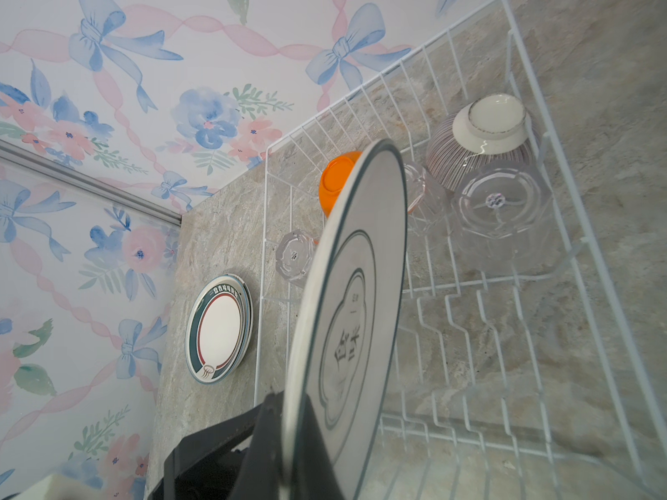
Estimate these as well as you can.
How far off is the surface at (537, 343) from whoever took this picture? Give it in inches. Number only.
12.4
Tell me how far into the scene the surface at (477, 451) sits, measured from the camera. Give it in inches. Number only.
12.4
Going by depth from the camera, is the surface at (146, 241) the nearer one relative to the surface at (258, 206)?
No
